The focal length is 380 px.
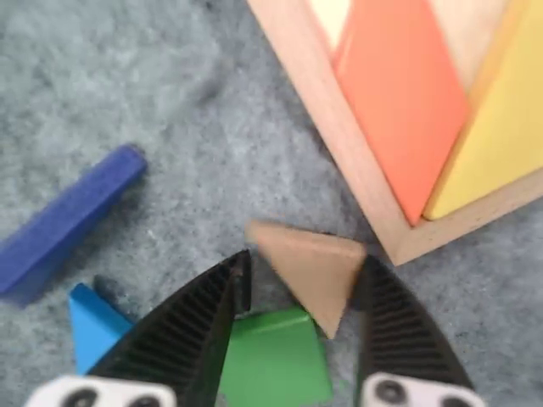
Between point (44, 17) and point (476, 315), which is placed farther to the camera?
point (476, 315)

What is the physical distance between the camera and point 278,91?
0.337 feet

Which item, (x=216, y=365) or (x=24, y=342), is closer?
(x=216, y=365)

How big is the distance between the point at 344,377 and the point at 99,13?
13.7cm

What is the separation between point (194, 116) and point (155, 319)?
53 millimetres

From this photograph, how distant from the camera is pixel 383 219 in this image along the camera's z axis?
111mm

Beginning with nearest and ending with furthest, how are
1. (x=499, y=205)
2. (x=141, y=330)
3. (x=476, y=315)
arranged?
(x=141, y=330) → (x=499, y=205) → (x=476, y=315)

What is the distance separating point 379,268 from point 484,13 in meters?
0.071

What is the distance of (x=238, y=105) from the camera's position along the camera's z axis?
104 millimetres

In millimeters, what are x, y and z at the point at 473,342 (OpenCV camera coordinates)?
(73, 51, 138)

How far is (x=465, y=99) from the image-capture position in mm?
100

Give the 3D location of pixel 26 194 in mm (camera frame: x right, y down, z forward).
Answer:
(-69, -1, 111)

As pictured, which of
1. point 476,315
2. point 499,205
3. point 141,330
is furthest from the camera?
point 476,315

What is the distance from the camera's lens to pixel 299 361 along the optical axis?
0.128 metres

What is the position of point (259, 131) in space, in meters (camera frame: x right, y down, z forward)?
(-0.002, -0.019, 0.106)

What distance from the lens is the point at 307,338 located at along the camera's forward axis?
0.125 meters

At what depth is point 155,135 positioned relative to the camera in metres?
0.106

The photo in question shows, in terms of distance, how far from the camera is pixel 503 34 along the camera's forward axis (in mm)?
95

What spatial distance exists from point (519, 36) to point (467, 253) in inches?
2.58

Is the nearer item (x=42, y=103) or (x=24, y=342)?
(x=42, y=103)

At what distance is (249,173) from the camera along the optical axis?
0.111m

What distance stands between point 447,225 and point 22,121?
0.400ft
